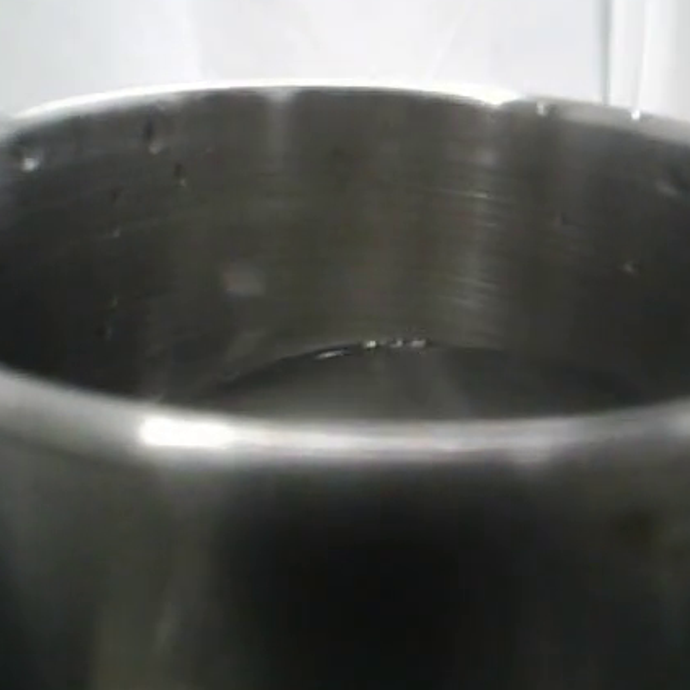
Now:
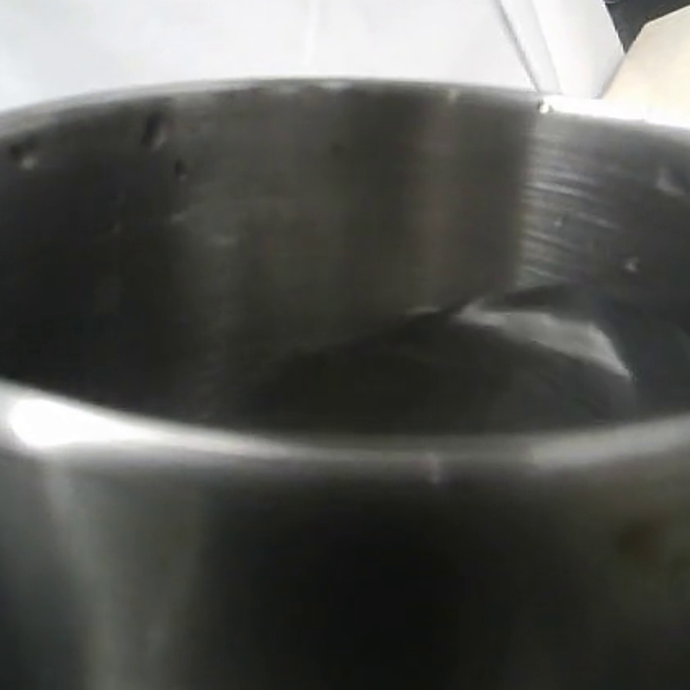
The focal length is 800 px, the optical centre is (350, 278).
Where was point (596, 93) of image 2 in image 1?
hidden
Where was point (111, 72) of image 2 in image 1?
[259, 2]
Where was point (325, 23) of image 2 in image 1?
[455, 43]
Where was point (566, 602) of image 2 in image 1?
on the gripper
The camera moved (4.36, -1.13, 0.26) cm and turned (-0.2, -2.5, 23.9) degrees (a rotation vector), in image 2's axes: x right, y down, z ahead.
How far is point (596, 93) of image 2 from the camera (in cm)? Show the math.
In image 1: hidden, so can't triangulate
Depth ≈ 85.3 cm
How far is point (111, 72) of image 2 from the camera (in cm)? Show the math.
In image 1: (259, 2)
Lens distortion: small
Corrected for the turn = (259, 2) rotated by (0.2, 2.5, -23.9) degrees = (189, 54)
Parallax in x = 189 - 111 = 78 px
Pixels from centre = 189 - 350 = -161 px
Depth = (focal length * move right - pixels from centre * move ahead) / parallax = (800 * 4.36 - (-161) * 0.26) / 78 = (3488 - (-41.86)) / 78 = 3529.86 / 78 = 45.3 cm
